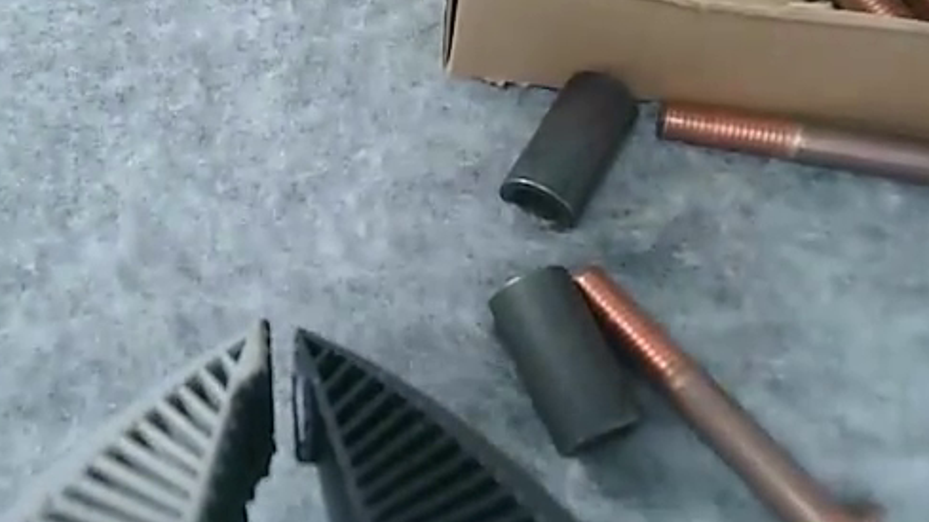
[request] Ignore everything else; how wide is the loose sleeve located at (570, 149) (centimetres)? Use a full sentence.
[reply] In reality, the loose sleeve located at (570, 149) is 1.7cm wide.
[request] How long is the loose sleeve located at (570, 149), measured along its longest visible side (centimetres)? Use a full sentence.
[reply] At full length, the loose sleeve located at (570, 149) measures close to 3.5cm.
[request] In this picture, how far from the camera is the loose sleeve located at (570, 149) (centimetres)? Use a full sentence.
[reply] From where the picture was taken, the loose sleeve located at (570, 149) is about 17.6cm away.
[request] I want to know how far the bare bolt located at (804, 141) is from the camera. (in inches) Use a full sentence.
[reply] Along the camera's viewing axis, the bare bolt located at (804, 141) is 7.3in out.
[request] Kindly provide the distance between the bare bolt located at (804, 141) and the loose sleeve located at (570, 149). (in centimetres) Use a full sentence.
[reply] The loose sleeve located at (570, 149) lies at a distance from the bare bolt located at (804, 141) of about 5.2cm.
